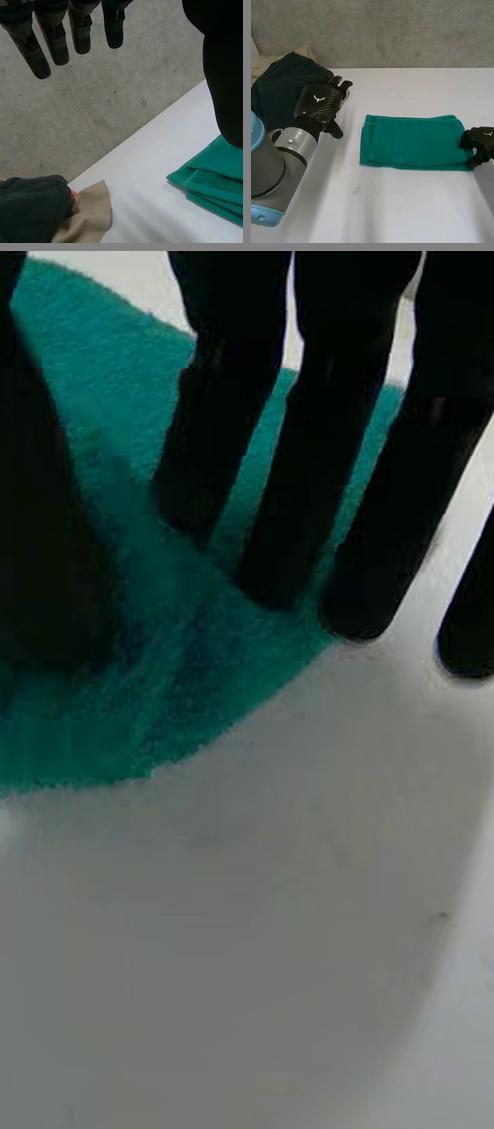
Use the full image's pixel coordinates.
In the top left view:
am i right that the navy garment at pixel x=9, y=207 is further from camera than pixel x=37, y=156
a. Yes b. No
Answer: b
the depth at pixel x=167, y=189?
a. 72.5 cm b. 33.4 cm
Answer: b
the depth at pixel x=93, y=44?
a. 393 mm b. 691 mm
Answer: b
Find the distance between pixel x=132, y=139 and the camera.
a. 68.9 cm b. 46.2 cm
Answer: a
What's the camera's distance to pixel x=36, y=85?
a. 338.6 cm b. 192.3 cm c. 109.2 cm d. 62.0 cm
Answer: d
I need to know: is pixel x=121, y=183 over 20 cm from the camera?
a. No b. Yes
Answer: b
